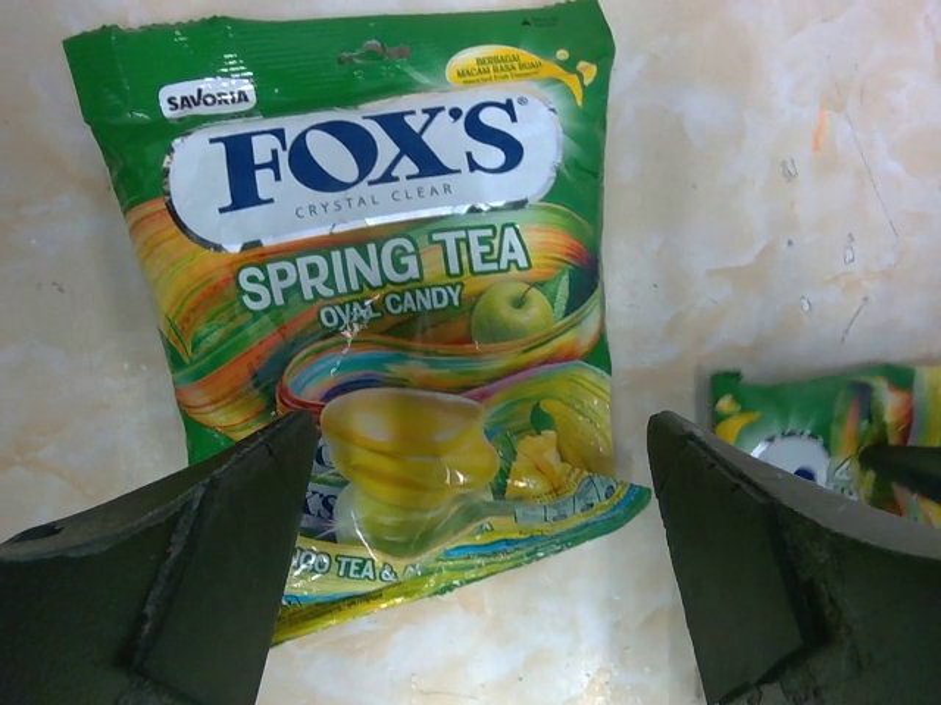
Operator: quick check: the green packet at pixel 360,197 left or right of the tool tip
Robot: left
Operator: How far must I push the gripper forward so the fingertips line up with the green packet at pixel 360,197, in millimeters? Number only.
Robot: 37
